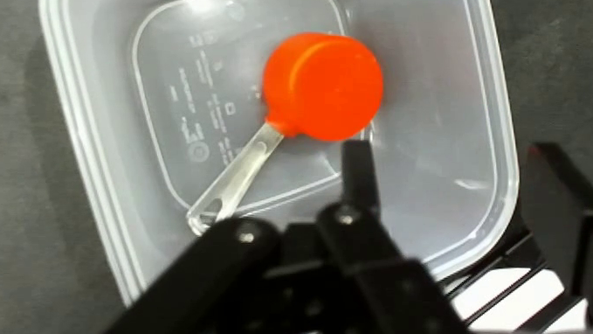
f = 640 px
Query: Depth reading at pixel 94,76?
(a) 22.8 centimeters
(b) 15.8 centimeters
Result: a
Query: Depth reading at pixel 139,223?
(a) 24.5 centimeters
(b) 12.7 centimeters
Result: a
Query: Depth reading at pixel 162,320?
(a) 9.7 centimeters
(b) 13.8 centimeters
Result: a
